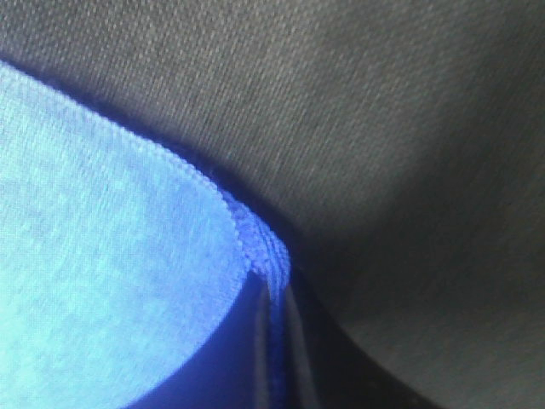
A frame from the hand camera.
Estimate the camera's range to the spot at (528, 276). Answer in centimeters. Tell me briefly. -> Its depth is about 11.4cm.
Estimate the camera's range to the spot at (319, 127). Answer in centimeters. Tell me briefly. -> Its depth is about 10.6cm.
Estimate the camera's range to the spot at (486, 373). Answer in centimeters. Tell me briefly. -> Its depth is about 12.3cm.
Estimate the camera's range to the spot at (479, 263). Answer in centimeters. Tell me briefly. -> Its depth is about 11.3cm.
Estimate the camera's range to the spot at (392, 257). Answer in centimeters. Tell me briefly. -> Its depth is about 11.3cm.
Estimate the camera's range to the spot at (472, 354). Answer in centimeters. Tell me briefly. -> Its depth is about 12.1cm.
